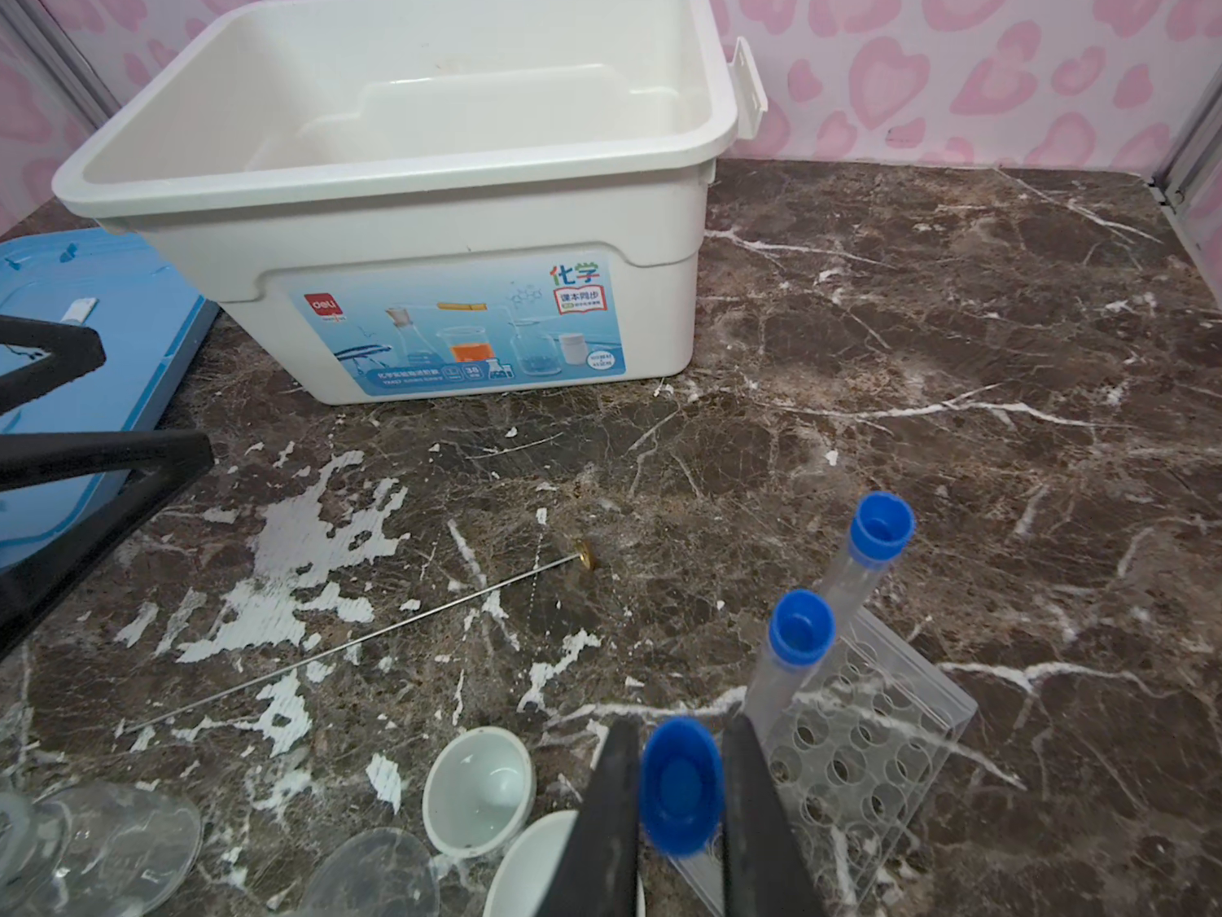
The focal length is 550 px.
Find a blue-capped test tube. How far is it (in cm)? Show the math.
Location: (681, 793)
Endpoints: (640, 789), (723, 789)
Span in pixels = 723 - 640 = 83 px
True span ≈ 1.1 cm
Depth = focal length × true span / span in pixels = 550 × 1.1 / 83 = 7.3 cm
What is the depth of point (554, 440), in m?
0.373
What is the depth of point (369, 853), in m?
0.248
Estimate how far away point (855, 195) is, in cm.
51.8
